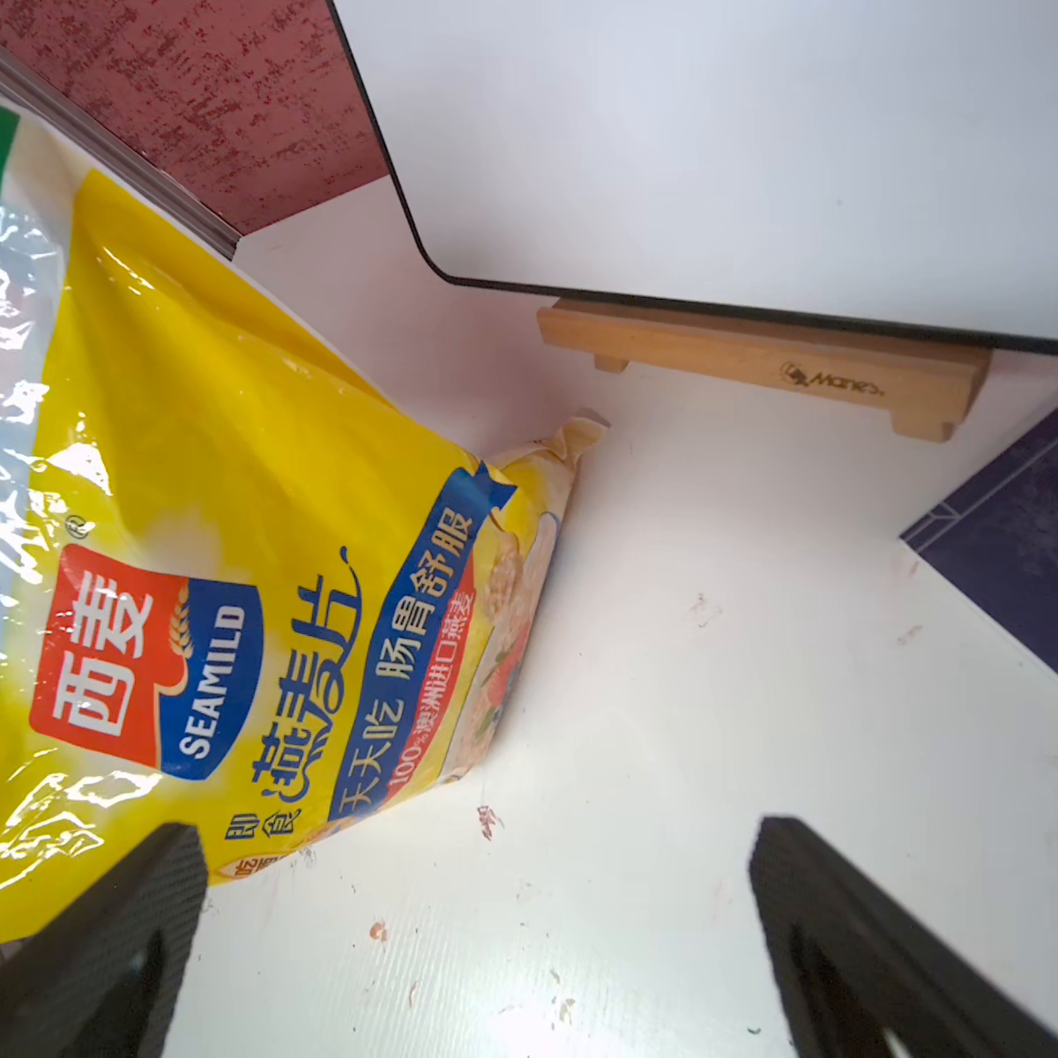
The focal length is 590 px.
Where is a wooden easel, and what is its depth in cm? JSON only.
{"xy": [923, 380], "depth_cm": 20.5}
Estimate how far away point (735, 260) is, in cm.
24.5
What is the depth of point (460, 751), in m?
0.29
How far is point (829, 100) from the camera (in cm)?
19.0
